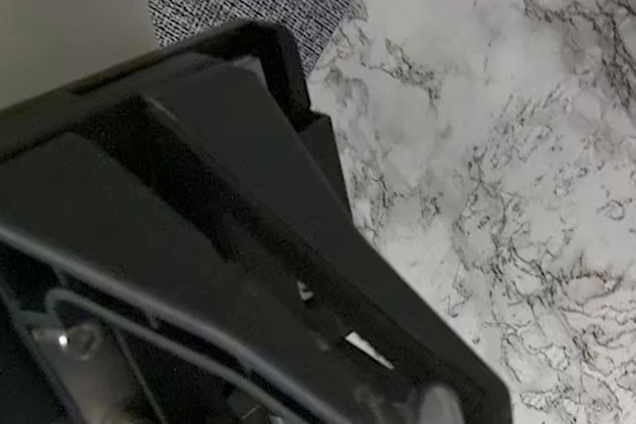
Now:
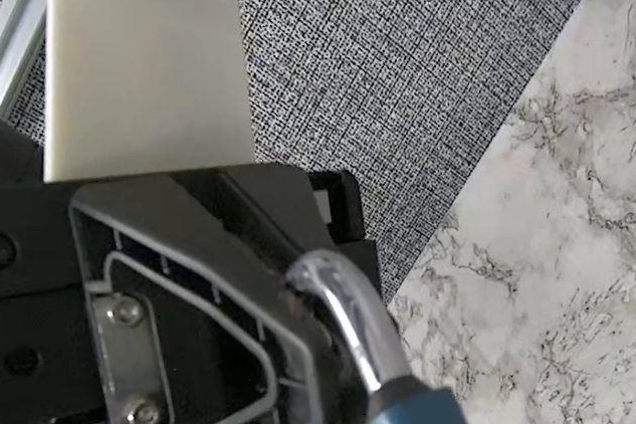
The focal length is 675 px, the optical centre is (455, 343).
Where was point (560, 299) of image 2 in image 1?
[490, 109]
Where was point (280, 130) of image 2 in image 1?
out of view
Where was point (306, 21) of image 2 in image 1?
out of view
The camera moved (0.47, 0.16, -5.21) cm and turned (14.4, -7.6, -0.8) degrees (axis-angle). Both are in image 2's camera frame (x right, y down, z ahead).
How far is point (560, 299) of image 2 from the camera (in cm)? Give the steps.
In image 1: (490, 109)
Lens distortion: small, but non-square pixels can throw off triangulation
Estimated depth: about 49.1 cm
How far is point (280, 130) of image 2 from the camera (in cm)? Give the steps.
In image 1: out of view, so can't triangulate
Estimated depth: about 67.7 cm
